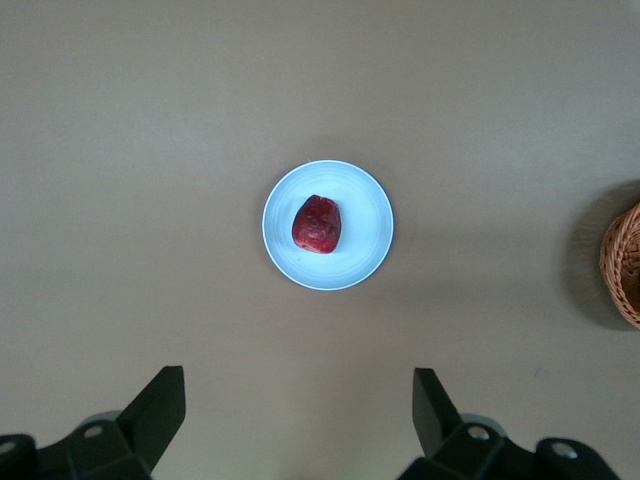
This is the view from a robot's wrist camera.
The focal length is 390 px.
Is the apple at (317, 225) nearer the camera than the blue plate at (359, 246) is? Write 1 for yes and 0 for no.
1
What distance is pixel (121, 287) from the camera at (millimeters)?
About 623 mm from the camera.
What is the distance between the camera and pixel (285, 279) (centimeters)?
62.4 cm, roughly.
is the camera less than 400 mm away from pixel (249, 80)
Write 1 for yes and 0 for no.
0
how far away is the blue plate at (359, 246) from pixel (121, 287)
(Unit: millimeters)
389 mm
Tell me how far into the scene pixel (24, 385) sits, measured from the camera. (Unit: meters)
Close to 0.645 m.
